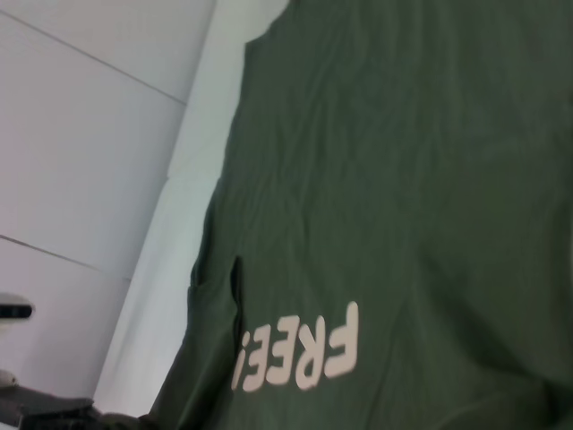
**Question:** What distance is the spot at pixel (232, 21) from the camera at?
**Answer:** ~1.051 m

**Question:** Figure out the depth difference between the spot at pixel (176, 407) and the closer spot at pixel (350, 388)
**Answer:** ~0.205 m

**Question:** Depth estimate for the spot at pixel (559, 267), please.
**Answer:** ~0.251 m

